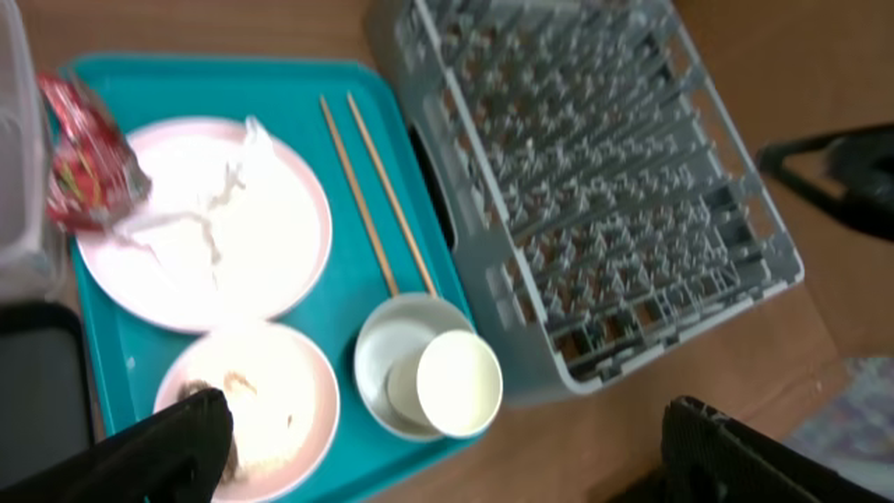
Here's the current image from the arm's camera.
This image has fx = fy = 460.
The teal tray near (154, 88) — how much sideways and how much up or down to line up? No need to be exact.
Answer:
Left 26cm; up 3cm
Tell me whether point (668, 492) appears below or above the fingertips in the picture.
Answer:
Below
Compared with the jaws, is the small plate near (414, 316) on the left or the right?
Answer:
Left
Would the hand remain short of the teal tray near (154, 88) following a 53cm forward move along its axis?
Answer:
Nope
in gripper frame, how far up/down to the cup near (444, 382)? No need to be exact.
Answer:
Down 17cm
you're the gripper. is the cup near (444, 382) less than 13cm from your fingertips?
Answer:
Nope
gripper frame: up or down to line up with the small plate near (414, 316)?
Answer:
Down
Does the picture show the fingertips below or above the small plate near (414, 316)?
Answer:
Below
